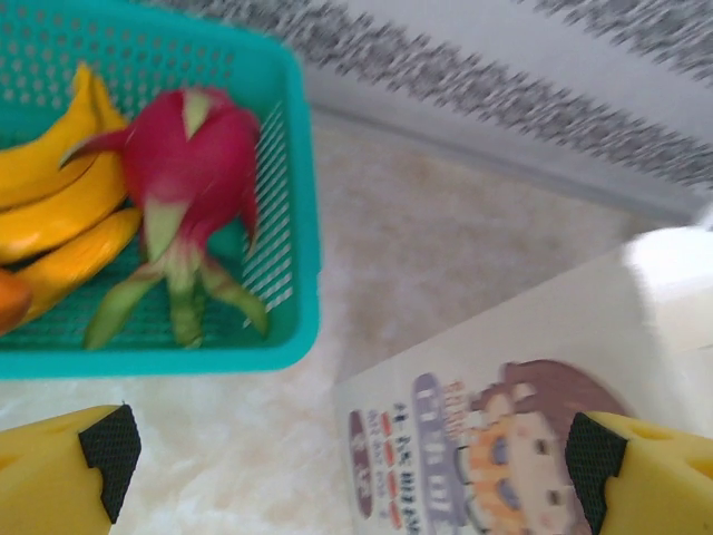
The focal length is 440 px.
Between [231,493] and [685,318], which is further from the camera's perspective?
[231,493]

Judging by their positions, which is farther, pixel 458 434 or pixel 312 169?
pixel 312 169

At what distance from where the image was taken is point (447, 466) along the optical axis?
0.684 ft

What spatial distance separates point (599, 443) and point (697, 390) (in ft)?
0.59

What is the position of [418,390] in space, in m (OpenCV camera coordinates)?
(0.038, 0.065, 0.238)

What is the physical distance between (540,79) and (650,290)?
41.7cm

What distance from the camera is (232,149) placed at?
30.2 cm

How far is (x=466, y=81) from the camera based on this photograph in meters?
0.47

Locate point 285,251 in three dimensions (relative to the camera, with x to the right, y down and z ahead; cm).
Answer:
(-4.3, -1.3, 29.7)

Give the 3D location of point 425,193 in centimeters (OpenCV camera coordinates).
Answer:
(8.4, -8.6, 48.6)

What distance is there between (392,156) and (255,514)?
0.37 metres

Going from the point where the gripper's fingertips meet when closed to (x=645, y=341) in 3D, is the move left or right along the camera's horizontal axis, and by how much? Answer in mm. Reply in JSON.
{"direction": "right", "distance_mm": 84}

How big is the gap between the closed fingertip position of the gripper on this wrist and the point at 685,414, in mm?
90

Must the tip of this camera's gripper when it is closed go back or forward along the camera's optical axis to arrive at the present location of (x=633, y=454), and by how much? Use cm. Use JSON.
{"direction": "back", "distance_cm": 2.0}

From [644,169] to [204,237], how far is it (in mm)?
603

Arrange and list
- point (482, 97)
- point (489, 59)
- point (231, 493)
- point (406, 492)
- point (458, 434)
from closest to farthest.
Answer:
point (458, 434), point (406, 492), point (231, 493), point (489, 59), point (482, 97)

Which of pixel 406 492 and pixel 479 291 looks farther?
pixel 479 291

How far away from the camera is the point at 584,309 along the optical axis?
0.473ft

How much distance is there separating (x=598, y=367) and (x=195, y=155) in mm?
255

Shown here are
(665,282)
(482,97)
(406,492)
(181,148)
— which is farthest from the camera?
(482,97)

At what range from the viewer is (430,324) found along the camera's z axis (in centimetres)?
42.1

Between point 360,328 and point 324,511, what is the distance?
148mm

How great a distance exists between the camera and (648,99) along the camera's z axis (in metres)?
0.49

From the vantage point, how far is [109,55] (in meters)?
0.33

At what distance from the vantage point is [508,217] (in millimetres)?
520

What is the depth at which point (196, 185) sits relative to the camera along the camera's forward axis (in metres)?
0.29

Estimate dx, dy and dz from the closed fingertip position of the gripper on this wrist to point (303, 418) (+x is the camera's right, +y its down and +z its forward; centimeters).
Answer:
(-3.7, 8.2, 25.0)
